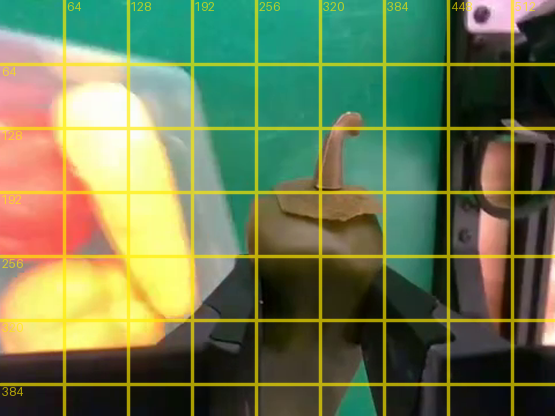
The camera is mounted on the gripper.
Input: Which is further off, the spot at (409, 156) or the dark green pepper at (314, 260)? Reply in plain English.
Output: Of the two, the spot at (409, 156) and the dark green pepper at (314, 260), the farther is the spot at (409, 156).
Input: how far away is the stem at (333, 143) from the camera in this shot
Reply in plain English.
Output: The photo places the stem at (333, 143) at a depth of 96 mm.
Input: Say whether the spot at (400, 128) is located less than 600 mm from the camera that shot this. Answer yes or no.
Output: Yes
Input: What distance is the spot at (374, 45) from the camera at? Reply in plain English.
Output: The distance between the camera and the spot at (374, 45) comes out to 243 mm.
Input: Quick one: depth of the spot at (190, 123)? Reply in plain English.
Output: The spot at (190, 123) appears at a camera distance of 249 mm.
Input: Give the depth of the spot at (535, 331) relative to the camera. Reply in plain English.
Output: From the viewpoint of this photo, the spot at (535, 331) is 255 mm away.
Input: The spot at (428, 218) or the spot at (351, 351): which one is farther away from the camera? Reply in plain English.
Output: In terms of distance to the camera, between the spot at (428, 218) and the spot at (351, 351) the larger belongs to the spot at (428, 218).
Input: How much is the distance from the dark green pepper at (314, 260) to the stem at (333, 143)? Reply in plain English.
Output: The vector from the dark green pepper at (314, 260) to the stem at (333, 143) has a length of 32 mm.
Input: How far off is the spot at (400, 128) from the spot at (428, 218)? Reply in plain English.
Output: The 3D distance between the spot at (428, 218) and the spot at (400, 128) comes to 65 mm.
